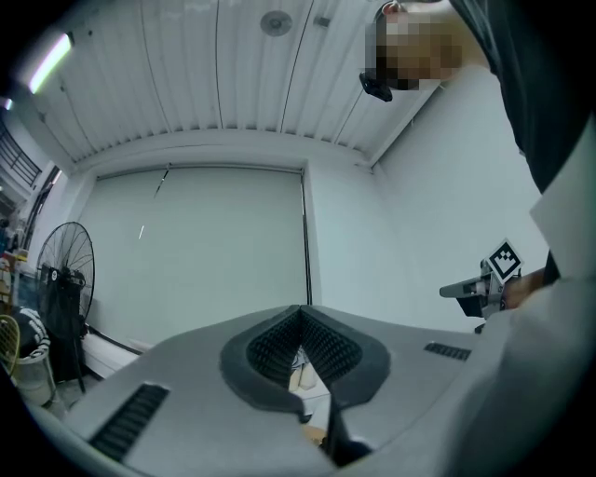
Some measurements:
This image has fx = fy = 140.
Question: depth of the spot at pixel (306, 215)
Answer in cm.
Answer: It's about 147 centimeters away.

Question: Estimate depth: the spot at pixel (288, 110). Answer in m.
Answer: 1.22 meters or so.

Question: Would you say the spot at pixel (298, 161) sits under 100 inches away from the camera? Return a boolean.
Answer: true

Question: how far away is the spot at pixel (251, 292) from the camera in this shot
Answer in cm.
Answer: About 112 centimeters from the camera.

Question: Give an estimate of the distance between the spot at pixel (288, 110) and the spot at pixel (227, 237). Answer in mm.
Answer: About 1490 millimeters, straight-line.

